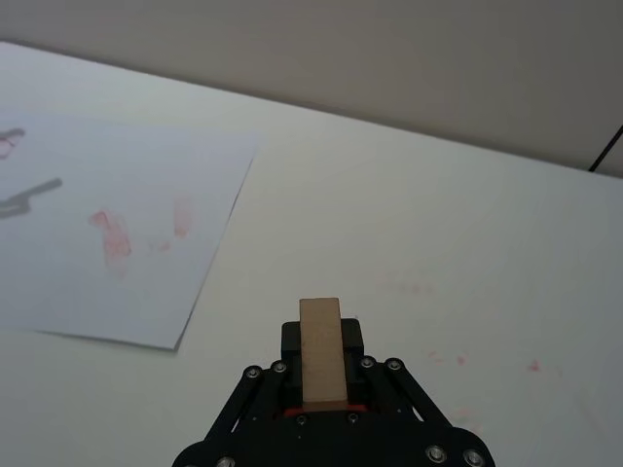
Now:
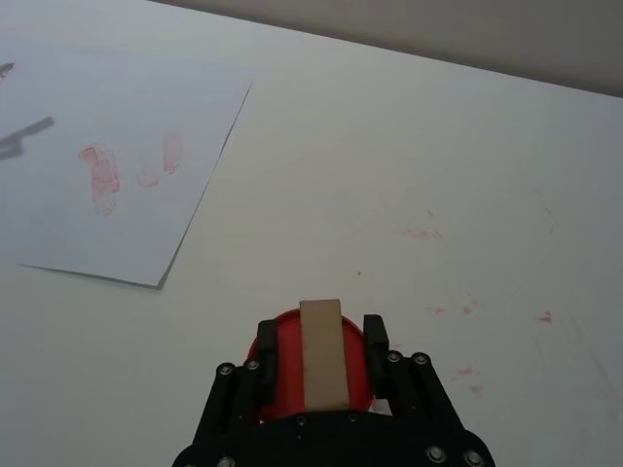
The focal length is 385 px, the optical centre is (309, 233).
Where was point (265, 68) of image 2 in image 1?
[265, 141]
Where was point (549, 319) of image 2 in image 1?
[536, 368]
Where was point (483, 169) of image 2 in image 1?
[465, 234]
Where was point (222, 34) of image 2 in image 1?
[224, 109]
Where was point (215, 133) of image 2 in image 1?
[221, 200]
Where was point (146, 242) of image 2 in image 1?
[159, 305]
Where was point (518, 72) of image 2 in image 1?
[486, 149]
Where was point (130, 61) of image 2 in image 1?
[138, 132]
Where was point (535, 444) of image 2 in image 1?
out of view
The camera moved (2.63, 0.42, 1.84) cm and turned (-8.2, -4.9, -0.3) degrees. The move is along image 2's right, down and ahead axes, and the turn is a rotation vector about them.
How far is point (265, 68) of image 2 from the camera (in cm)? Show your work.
Match in image 1: (265, 141)
Lens distortion: small
With the camera's turn undone = (265, 141) rotated by (8.2, 4.9, 0.3) degrees = (298, 81)
Shift in x = 298 - 265 = 33 px
Pixels from centre = 298 - 309 = -11 px
Depth = (focal length · move right - pixels from centre · move ahead) / shift = (385 · 2.63 - (-11) · 1.84) / 33 = (1012.55 - (-20.24)) / 33 = 1032.79 / 33 = 31.3 cm
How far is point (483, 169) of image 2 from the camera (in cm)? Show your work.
Match in image 1: (465, 234)
Lens distortion: small
With the camera's turn undone = (465, 234) rotated by (8.2, 4.9, 0.3) degrees = (507, 178)
Shift in x = 507 - 483 = 24 px
Pixels from centre = 507 - 309 = 198 px
Depth = (focal length · move right - pixels from centre · move ahead) / shift = (385 · 2.63 - 198 · 1.84) / 24 = (1012.55 - 364.32) / 24 = 648.23 / 24 = 27.0 cm
